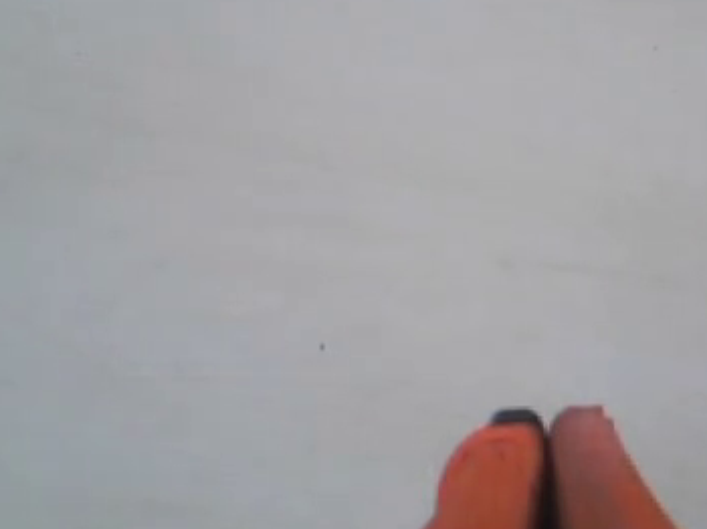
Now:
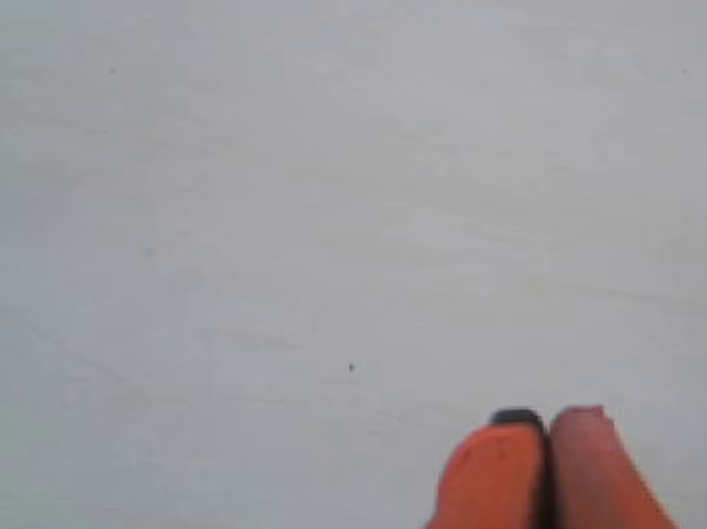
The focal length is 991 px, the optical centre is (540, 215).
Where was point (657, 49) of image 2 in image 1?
[630, 27]
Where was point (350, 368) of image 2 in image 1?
[329, 350]
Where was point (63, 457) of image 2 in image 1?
[45, 442]
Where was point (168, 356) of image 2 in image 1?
[148, 341]
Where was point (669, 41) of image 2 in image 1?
[642, 19]
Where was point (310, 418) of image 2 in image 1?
[289, 400]
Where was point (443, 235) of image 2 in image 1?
[419, 216]
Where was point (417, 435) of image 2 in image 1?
[396, 414]
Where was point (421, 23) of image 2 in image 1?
[394, 4]
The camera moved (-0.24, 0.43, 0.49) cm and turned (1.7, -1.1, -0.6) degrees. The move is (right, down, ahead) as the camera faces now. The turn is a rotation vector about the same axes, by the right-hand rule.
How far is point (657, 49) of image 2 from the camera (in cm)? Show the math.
Match in image 1: (630, 27)
Lens distortion: small
Corrected for the turn = (630, 27) rotated by (-1.7, 1.1, 0.6) degrees = (651, 58)
Shift in y = 58 − 49 = 9 px, too small to triangulate
Depth ≈ 48.9 cm
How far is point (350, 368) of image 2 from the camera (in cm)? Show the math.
Match in image 1: (329, 350)
Lens distortion: small
Corrected for the turn = (329, 350) rotated by (-1.7, 1.1, 0.6) degrees = (346, 377)
Shift in y = 377 − 368 = 9 px, too small to triangulate
Depth ≈ 35.7 cm
